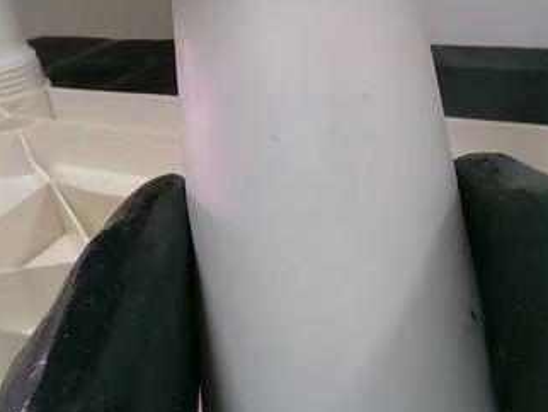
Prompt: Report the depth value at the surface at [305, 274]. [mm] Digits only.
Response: 74

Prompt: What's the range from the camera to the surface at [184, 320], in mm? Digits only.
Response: 78

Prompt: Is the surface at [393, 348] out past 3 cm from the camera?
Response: Yep

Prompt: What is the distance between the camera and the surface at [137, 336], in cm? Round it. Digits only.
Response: 7

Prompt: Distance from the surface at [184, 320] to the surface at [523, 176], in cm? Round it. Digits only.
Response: 4

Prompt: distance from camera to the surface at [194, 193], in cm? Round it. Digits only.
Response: 8

